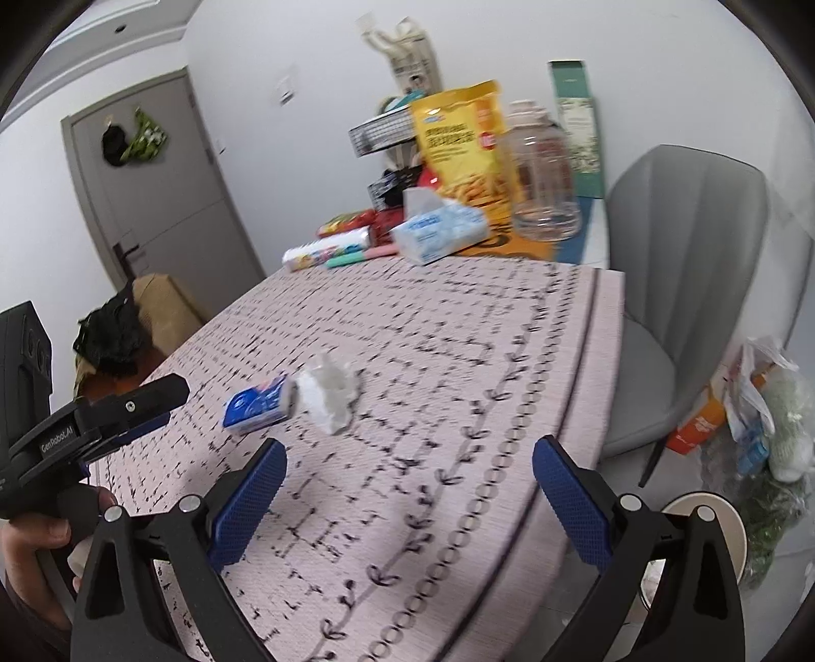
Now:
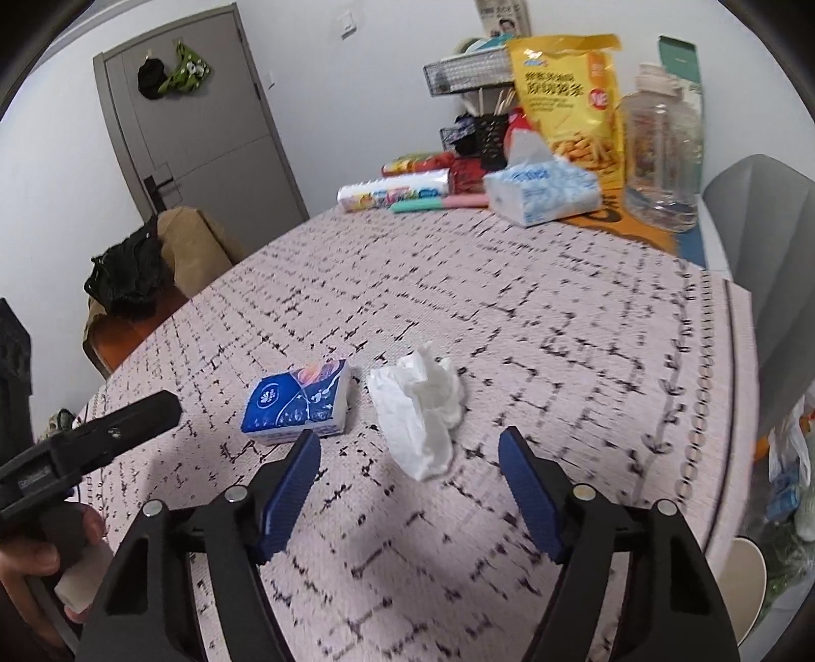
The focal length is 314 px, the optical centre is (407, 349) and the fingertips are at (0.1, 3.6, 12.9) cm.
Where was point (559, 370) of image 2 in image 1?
[426, 360]
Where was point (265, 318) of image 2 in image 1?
[233, 359]
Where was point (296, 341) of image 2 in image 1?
[257, 371]
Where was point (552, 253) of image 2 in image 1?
[439, 282]
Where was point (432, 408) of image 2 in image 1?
[334, 390]
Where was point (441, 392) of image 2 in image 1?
[341, 381]
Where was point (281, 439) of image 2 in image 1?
[249, 428]
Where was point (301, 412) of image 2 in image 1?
[260, 406]
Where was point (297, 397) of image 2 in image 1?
[257, 399]
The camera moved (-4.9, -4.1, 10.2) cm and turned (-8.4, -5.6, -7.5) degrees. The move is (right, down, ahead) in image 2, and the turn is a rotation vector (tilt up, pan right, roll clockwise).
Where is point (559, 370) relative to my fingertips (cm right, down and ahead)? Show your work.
In image 1: (426, 360)
Lens distortion: too large to triangulate
Estimated depth ≈ 18.2 cm
Right of the camera ≈ 9.6 cm
Down from the camera ≈ 1.4 cm
From the fingertips = (right, down, depth) - fingertips = (9.6, 1.4, 18.2) - (0.1, 3.6, 12.9) = (9.5, -2.2, 5.3) cm
Between the fingers? no
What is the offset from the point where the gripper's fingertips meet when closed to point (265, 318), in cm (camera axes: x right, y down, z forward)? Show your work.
In image 1: (233, 359)
Lens distortion: too large to triangulate
Estimated depth ≈ 31.7 cm
Right of the camera ≈ -15.6 cm
Down from the camera ≈ -3.4 cm
From the fingertips = (right, down, depth) - fingertips = (-15.6, -3.4, 31.7) - (0.1, 3.6, 12.9) = (-15.7, -7.0, 18.8) cm
Between the fingers? no
